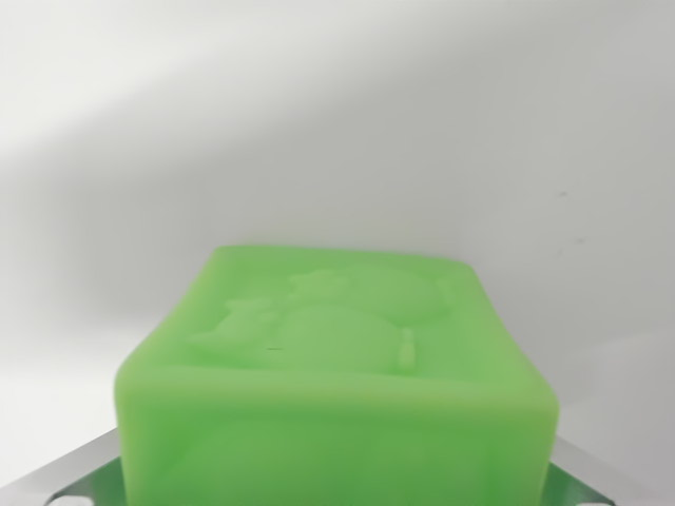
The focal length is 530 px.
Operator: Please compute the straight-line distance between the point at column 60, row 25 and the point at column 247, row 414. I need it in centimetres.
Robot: 8.3 centimetres.
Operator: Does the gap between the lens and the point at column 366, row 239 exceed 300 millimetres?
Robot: No.
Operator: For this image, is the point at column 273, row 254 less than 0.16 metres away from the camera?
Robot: Yes.
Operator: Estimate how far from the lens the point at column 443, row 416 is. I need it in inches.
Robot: 2.7 inches.
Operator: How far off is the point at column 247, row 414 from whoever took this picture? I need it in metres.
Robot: 0.068 metres.
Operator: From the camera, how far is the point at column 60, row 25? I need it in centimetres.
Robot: 10.2 centimetres.
